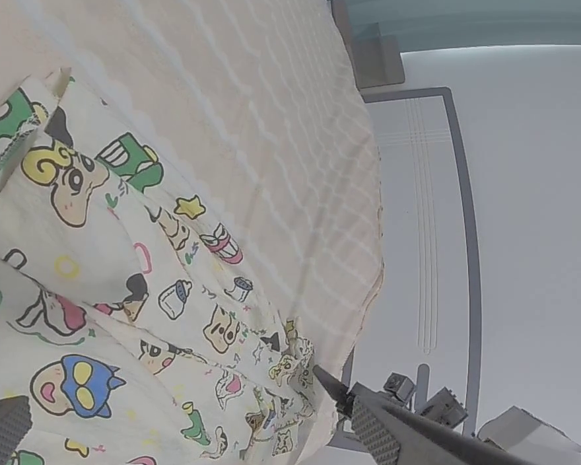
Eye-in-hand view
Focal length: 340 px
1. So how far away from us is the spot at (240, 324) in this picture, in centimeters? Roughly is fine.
31
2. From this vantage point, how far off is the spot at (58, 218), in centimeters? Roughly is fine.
12
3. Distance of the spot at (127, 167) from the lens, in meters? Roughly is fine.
0.17
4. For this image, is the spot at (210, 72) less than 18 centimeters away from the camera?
no
